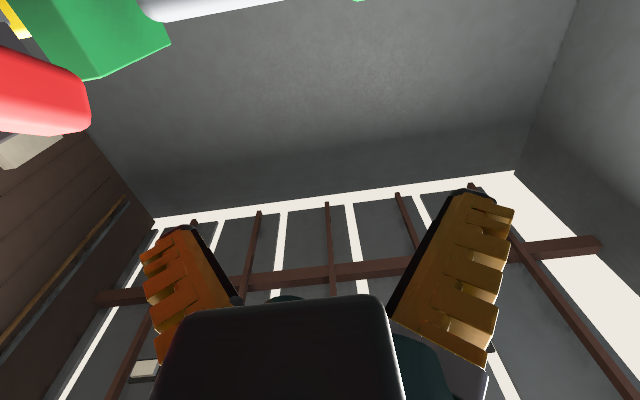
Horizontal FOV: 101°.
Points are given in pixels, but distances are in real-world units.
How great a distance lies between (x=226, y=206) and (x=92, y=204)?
105.42 inches

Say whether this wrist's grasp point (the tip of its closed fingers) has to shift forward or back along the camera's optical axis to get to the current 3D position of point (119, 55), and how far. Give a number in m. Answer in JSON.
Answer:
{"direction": "forward", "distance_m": 0.079}

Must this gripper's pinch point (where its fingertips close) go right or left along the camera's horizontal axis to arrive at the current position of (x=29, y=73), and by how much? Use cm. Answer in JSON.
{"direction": "left", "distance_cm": 10.8}

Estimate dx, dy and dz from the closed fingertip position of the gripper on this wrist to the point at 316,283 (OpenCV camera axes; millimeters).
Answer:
(-65, 1508, 4738)

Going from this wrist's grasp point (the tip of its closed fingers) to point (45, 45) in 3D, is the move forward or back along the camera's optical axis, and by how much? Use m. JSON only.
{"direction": "forward", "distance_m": 0.046}

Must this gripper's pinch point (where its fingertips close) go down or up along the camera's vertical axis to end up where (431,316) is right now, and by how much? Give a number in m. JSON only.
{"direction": "down", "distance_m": 0.017}

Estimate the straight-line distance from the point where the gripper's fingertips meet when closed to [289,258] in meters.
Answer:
5.488

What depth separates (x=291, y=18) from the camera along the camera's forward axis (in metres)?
4.422

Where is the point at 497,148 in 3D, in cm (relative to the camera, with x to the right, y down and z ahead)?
(406.3, -117.9, 611.2)

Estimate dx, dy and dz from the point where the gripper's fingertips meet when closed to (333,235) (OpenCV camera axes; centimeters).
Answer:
(29.0, 75.0, 562.2)

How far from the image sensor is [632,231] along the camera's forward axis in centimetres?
392.8

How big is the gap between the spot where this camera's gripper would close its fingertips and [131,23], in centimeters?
24.9

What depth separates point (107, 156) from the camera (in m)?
5.965

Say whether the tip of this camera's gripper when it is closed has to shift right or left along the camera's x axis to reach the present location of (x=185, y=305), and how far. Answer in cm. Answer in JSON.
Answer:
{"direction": "left", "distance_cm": 4.5}

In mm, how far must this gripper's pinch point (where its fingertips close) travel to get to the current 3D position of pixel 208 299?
59

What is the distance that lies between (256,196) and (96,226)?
3251 millimetres

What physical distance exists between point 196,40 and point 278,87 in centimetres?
154.3

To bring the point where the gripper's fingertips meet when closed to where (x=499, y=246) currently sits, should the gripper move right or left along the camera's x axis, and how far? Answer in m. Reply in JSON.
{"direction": "right", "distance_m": 0.057}

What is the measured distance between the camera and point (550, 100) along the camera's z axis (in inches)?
199.25

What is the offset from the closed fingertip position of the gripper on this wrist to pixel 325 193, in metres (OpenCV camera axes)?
(0.140, -0.181, 6.686)
